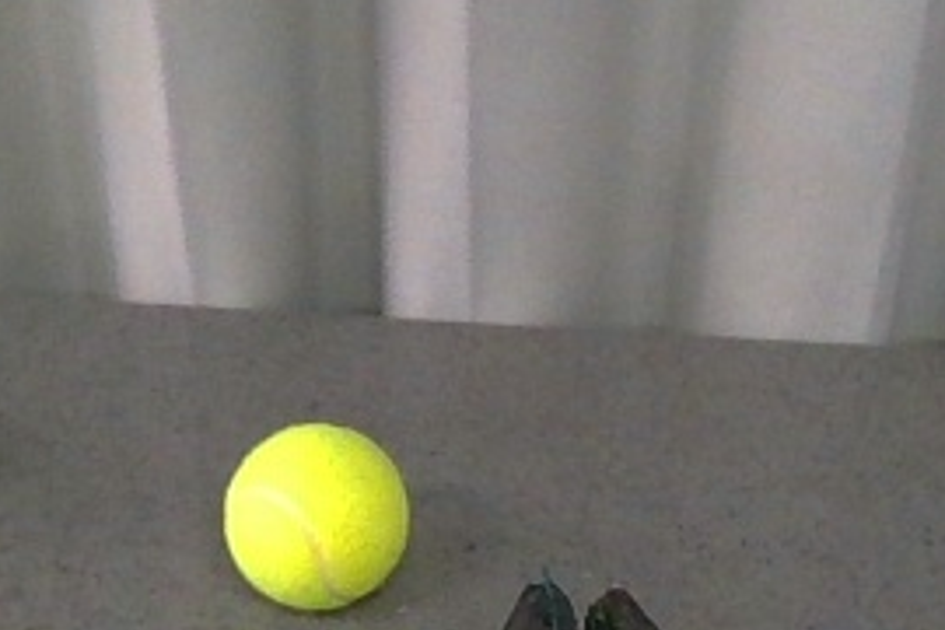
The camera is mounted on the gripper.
**Question:** Judging by the image, how wide do you think the ball at (316, 498) is?
**Answer:** 2.6 inches

**Question:** What's the depth of the ball at (316, 498) in this frame?
**Answer:** 19.6 inches

